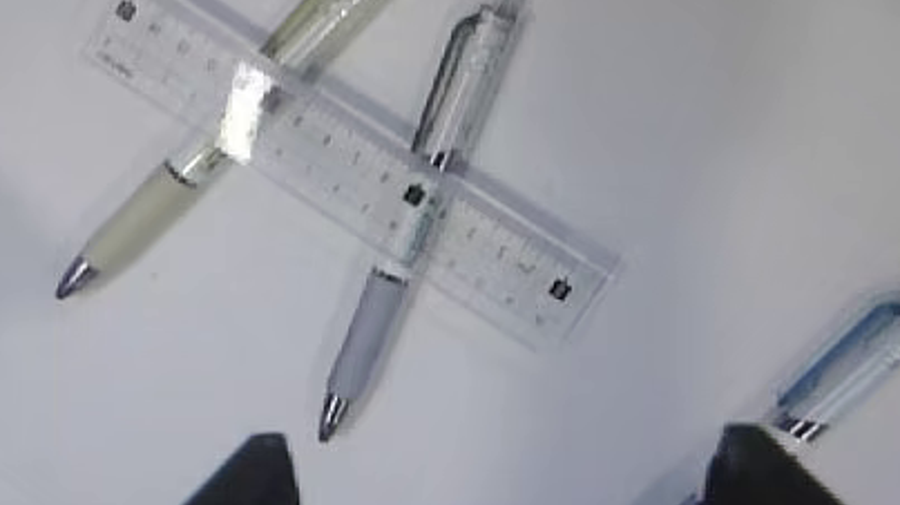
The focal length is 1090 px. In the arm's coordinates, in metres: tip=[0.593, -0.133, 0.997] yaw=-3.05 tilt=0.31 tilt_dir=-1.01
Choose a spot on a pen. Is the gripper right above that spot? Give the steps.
Pen: at (479, 48)
Going straight down, the gripper lands at: (582, 214)
Offset right in the picture ≈ -0.030 m
Offset up in the picture ≈ 0.048 m
Picture right, in the arm's axes = (cos(yaw), sin(yaw)) = (cos(-3.05), sin(-3.05)) = (-0.996, -0.091)
Picture up, in the arm's axes = (-sin(yaw), cos(yaw)) = (0.091, -0.996)
Move = offset right × picture right + offset up × picture up = -0.030 × (-0.996, -0.091) + 0.048 × (0.091, -0.996) = (0.034, -0.045) m
New position = tip + move = (0.593, -0.133) + (0.034, -0.045) = (0.627, -0.178) m
Length of the move = √(0.034² + (-0.045)²) = 0.056 m
Lined up (within 0.02 m)? 0.056 ≥ 0.02, so no
